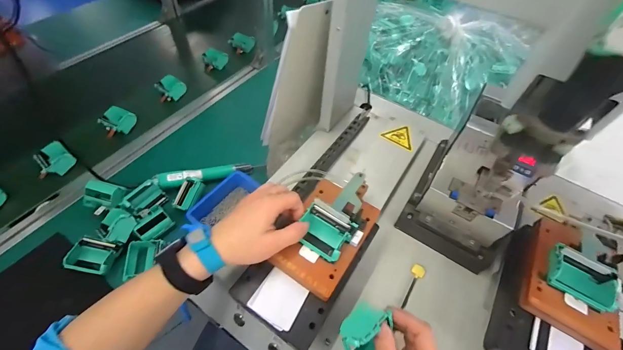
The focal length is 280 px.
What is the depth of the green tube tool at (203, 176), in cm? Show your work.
Edge pixels: (157, 182), (253, 166)
True size parallel to the image plane: about 21.8 cm
Size in pixels = sqrt((253 - 157)^2 + (182 - 166)^2) = 97 px
Depth = focal length * true size / size in pixels = 280 * 21.8 / 97 = 62.9 cm
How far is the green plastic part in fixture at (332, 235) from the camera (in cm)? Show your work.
Edge pixels: (305, 213), (349, 242)
True size parallel to the image plane: about 7.2 cm
Size in pixels = sqrt((349 - 305)^2 + (242 - 213)^2) = 53 px
Depth = focal length * true size / size in pixels = 280 * 7.2 / 53 = 38.0 cm
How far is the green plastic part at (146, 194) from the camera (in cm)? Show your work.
Edge pixels: (121, 205), (157, 180)
True size parallel to the image plane: about 9.2 cm
Size in pixels = sqrt((157 - 121)^2 + (205 - 180)^2) = 44 px
Depth = focal length * true size / size in pixels = 280 * 9.2 / 44 = 58.5 cm
